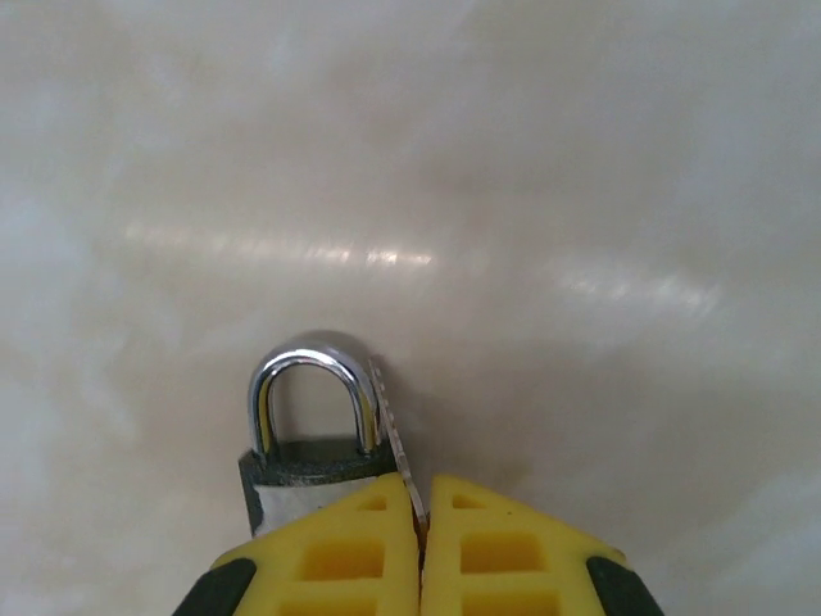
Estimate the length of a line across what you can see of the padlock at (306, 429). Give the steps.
True size ≈ 2.8 cm
Opposite edges: (251, 441), (381, 415)
Apparent size = √((381 − 251)² + (441 − 415)²) = 133 px
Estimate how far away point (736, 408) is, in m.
0.094
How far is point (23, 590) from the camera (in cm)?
12.6
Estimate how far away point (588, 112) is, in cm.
8.7
